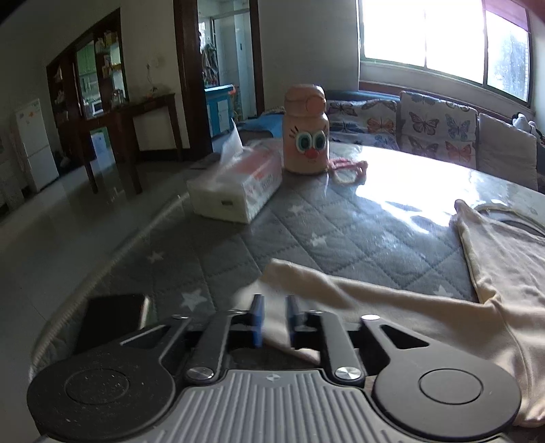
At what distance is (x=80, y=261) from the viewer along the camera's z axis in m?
1.36

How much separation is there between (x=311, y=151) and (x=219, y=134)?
315.1 cm

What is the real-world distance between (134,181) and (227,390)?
2.39 m

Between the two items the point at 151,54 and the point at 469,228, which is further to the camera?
the point at 151,54

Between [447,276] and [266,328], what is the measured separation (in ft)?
0.64

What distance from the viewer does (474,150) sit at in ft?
4.27

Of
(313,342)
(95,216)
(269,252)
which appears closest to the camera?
(313,342)

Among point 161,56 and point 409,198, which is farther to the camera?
point 161,56

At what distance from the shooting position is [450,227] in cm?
28.9

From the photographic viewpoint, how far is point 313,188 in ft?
1.25

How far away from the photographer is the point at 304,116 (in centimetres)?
36.5

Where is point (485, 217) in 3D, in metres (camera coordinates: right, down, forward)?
(0.337, -0.034, 0.300)

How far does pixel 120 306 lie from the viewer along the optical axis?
0.20 m

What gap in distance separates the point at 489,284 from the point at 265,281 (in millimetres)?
240

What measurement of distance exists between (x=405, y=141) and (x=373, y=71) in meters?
1.05

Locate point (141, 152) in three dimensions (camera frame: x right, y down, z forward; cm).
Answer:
(-165.4, -106.8, 269.8)

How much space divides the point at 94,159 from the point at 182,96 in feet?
7.49

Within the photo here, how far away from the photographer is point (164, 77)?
2.00m

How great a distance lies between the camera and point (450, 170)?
457 millimetres

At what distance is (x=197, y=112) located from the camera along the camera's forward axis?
229.2 cm

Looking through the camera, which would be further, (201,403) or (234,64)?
(234,64)

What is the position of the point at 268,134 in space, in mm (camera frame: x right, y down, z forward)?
(-34, -554, 1269)

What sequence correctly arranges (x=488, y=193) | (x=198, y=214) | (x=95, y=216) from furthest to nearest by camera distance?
1. (x=95, y=216)
2. (x=488, y=193)
3. (x=198, y=214)
